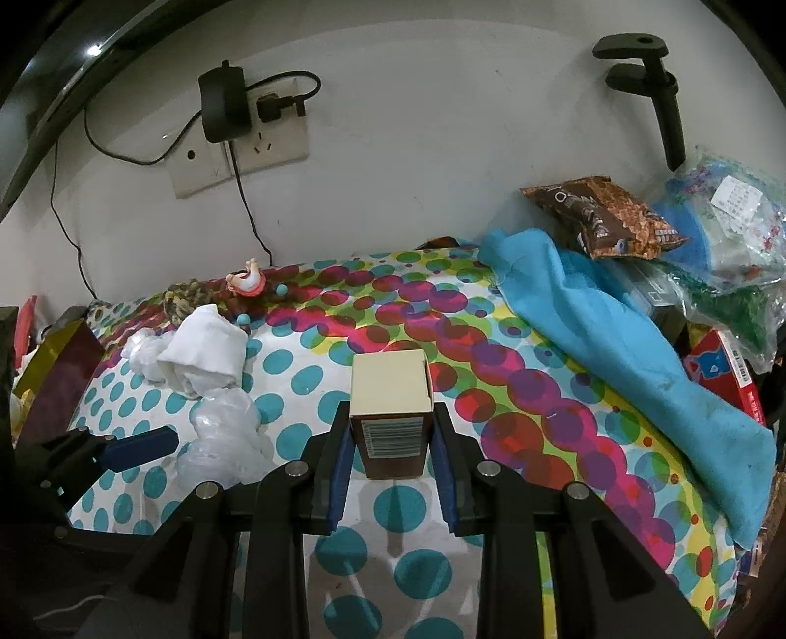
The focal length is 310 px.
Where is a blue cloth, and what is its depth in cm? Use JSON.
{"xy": [566, 296], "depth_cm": 16.6}
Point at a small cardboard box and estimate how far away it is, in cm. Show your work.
Position in the image: (391, 400)
Edge pixels: (350, 417), (432, 412)
Size in pixels = √((432 - 350)² + (417 - 412)²) = 82 px
True size ≈ 2.6 cm
Distance = focal length × true size / size in pixels = 310 × 2.6 / 82 = 9.8 cm
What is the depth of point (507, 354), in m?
0.19
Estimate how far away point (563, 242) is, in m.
0.27
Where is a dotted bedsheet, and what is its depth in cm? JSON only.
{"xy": [391, 573], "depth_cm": 10.1}
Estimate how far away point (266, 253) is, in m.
0.30
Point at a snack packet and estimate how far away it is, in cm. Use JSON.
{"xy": [615, 225], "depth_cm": 17.7}
